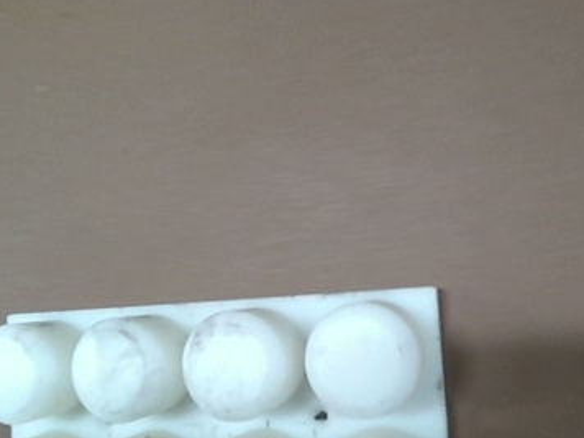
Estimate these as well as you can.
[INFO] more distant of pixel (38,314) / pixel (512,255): Pixel (38,314).
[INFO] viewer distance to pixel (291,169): 0.174 m.
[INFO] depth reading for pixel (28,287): 0.198 m.
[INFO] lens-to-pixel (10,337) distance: 0.172 m.
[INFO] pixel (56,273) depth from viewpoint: 0.195 m.
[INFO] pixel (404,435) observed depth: 0.150 m.
